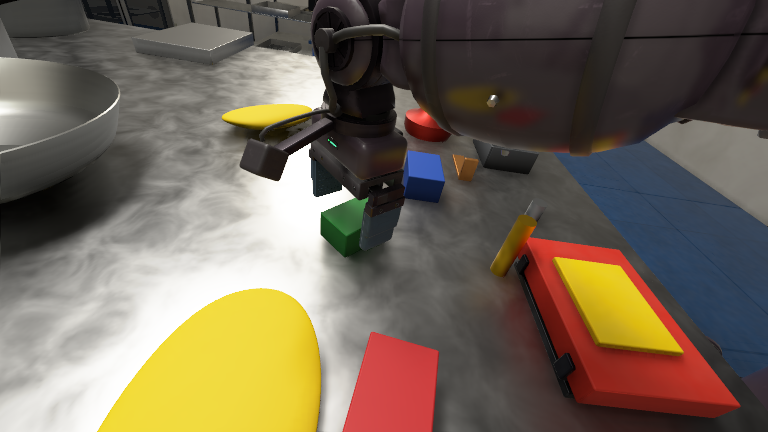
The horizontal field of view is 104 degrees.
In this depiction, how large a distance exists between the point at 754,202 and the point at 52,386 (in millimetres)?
4286

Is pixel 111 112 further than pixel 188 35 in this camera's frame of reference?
No

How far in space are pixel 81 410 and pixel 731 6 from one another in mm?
434

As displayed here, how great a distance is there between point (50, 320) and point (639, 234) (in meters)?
2.88

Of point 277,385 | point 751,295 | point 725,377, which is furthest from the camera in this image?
point 751,295

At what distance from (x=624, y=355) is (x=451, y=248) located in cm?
21.3

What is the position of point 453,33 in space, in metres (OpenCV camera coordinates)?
(0.033, -0.086, 0.142)

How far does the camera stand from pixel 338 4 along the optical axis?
0.20 metres

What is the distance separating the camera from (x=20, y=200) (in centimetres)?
38.3

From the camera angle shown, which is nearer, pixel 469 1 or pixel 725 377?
pixel 469 1

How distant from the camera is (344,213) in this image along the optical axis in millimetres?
392

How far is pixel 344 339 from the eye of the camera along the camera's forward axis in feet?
0.99

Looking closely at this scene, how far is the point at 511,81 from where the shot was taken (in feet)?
0.45

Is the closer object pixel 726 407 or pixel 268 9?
pixel 726 407

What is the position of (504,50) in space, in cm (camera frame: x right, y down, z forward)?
(5.2, -7.2, 13.0)

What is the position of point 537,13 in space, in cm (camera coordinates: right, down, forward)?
(6.1, -8.0, 11.9)

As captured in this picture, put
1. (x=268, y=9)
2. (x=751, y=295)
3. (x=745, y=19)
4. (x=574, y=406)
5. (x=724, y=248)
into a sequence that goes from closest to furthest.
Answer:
1. (x=745, y=19)
2. (x=574, y=406)
3. (x=751, y=295)
4. (x=724, y=248)
5. (x=268, y=9)

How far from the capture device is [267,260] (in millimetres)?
366

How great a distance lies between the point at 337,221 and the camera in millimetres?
378

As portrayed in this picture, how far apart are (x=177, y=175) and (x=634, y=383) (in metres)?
0.61

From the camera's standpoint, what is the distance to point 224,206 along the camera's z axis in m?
0.43

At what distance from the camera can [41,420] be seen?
0.22 metres

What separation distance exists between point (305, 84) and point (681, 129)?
14.470 feet
